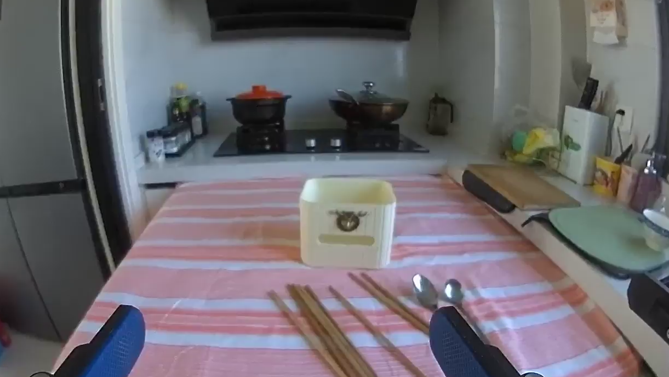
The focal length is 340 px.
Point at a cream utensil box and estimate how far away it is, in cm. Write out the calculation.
Pixel: (348, 216)
Edges: (300, 223), (393, 223)
Span in the image = 393 - 300 = 93 px
True span ≈ 15.7 cm
Distance = focal length * true span / span in the image = 340 * 15.7 / 93 = 57.4 cm
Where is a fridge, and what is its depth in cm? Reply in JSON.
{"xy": [22, 181], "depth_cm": 97.5}
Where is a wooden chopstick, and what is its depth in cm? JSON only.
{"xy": [314, 342], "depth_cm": 42.8}
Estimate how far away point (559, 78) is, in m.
0.818
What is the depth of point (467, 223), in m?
0.725
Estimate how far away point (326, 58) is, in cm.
143.6
